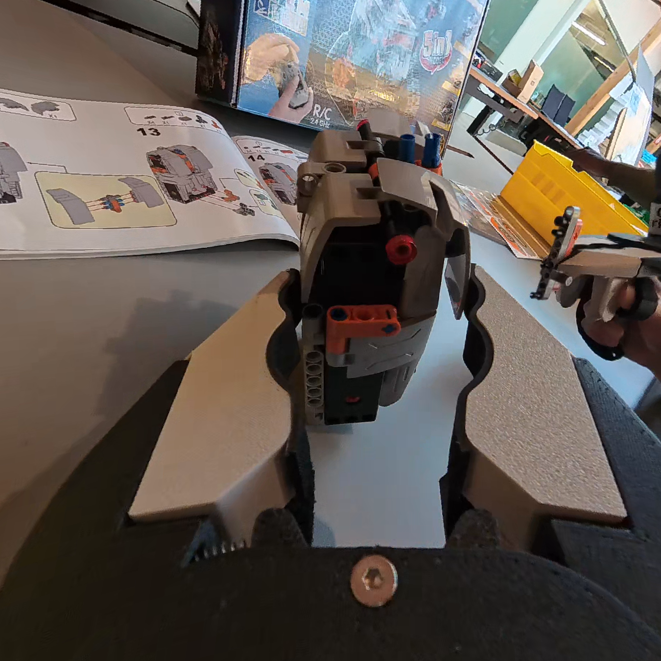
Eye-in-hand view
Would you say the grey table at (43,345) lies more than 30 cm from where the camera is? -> Nope
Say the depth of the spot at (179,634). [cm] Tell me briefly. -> Somewhere near 5.1 cm.
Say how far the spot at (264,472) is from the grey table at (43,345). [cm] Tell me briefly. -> Around 12.9 cm, point to point.
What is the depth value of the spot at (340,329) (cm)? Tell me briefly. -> 12.5 cm, roughly.
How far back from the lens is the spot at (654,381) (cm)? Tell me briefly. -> Its depth is about 44.7 cm.
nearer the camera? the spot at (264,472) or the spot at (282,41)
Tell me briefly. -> Going with the spot at (264,472).
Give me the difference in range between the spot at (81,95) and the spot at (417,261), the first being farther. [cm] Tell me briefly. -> About 15.1 cm further away.
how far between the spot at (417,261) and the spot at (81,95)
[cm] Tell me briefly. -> It's about 26.9 cm.
